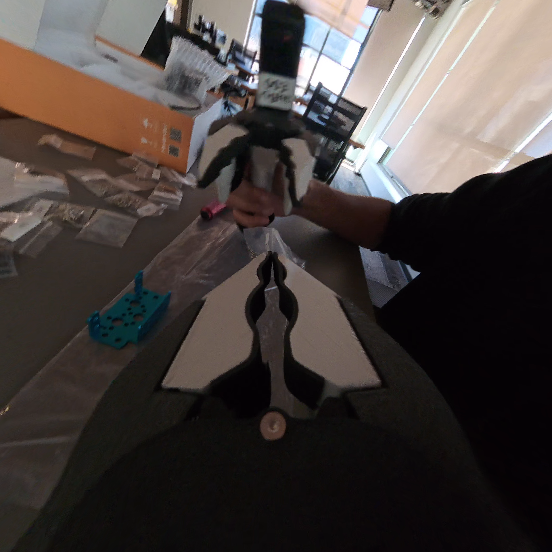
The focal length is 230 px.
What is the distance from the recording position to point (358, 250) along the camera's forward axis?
18.11 inches

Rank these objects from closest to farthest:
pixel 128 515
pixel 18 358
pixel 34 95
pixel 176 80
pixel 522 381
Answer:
pixel 128 515 → pixel 18 358 → pixel 522 381 → pixel 34 95 → pixel 176 80

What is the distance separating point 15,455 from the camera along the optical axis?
12.2cm

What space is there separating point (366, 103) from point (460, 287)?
5.870 metres

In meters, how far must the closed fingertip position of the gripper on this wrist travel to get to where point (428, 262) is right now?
0.333

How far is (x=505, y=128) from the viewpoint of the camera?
81.52 inches

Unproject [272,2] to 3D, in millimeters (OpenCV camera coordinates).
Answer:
(-3, -225, 191)

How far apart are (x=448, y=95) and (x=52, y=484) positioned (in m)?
4.471

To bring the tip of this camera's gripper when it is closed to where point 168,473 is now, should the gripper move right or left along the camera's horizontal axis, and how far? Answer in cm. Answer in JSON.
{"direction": "left", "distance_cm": 2.1}

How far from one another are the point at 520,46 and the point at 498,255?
3549 millimetres

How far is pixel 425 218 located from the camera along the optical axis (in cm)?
36.8

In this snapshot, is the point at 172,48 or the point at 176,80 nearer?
the point at 176,80

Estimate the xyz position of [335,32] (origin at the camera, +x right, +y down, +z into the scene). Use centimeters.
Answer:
(109.1, -449.5, 427.7)

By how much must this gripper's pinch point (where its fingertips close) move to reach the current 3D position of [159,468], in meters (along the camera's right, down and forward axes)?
(-0.023, 0.052, -0.108)

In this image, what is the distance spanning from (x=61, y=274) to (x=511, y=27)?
13.931ft

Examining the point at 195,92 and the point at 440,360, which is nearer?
the point at 440,360

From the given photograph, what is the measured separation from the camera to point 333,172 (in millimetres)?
2295

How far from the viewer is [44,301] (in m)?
0.179

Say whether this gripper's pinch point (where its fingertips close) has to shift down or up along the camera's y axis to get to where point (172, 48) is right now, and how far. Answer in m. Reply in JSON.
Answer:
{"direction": "up", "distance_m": 0.502}

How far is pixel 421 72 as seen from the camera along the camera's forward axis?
12.777 ft

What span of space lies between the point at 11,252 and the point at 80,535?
9.92 inches

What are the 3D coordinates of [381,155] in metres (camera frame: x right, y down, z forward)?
(2.007, -2.273, 4.386)

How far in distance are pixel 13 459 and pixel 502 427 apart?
0.346 m

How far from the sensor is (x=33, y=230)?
0.688ft

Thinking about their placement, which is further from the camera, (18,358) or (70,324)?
(70,324)

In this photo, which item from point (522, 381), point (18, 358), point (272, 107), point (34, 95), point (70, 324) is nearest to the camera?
point (18, 358)

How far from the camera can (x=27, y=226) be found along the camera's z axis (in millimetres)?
205
